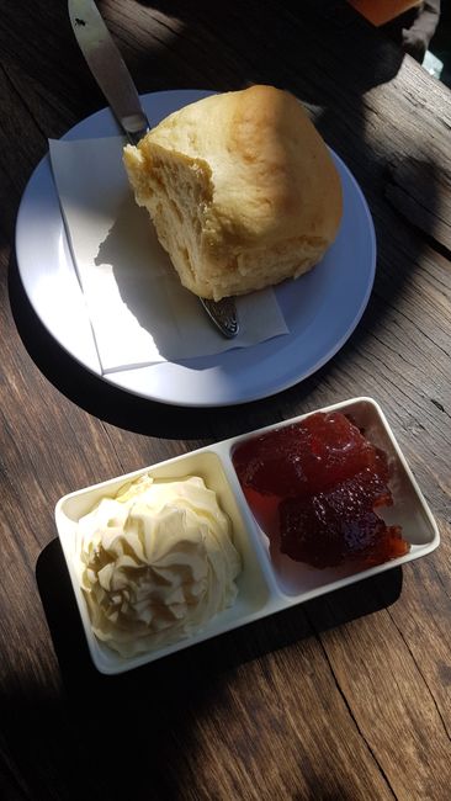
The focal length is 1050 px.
Camera-to-swirled cream peak range? No need to be exact.
Answer: around 395 millimetres
How far are the swirled cream peak at (155,562) and the scone at (238,190) from each other? No need to be exact.
Answer: around 157 millimetres
Where along the depth axis is the spot at (234,53), counting from the camera? No need to be exact.
Answer: around 540 millimetres
Quick sanity check: the white paper napkin more than 220 millimetres out from the camera? Reply YES or NO.
Answer: YES
Could you tell me how far apart the spot at (234,53) and the white paper napkin at (136,270) really are? No need to be exact.
Answer: around 146 millimetres
